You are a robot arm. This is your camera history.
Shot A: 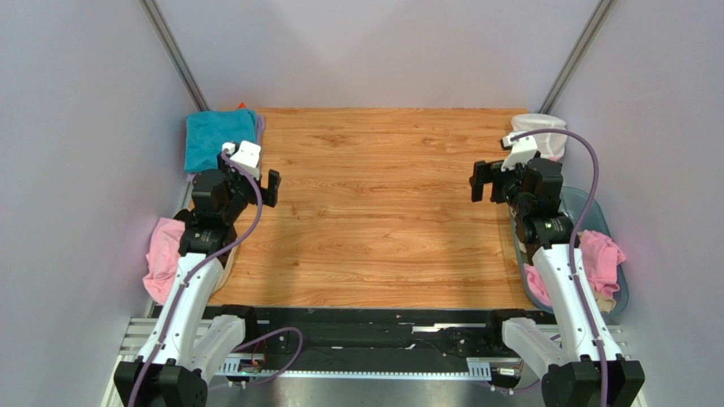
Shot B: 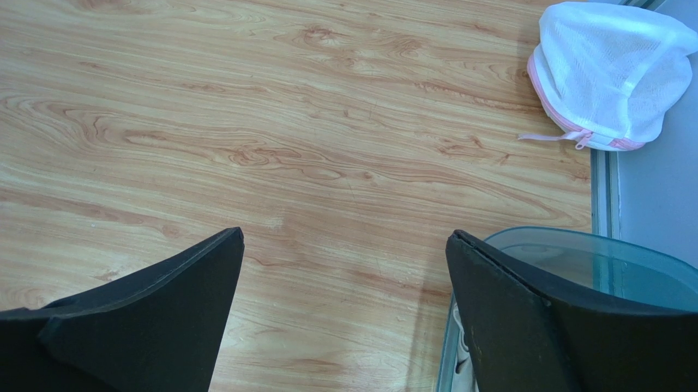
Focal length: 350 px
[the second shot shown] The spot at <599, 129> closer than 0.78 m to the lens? Yes.
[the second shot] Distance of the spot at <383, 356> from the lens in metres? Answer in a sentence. The distance between the camera and the spot at <383, 356> comes out to 0.351 m.
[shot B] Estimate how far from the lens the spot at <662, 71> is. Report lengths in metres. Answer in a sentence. Seen from the camera, the spot at <662, 71> lies at a depth of 0.375 m.
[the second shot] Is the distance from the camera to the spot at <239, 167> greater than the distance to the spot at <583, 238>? Yes.
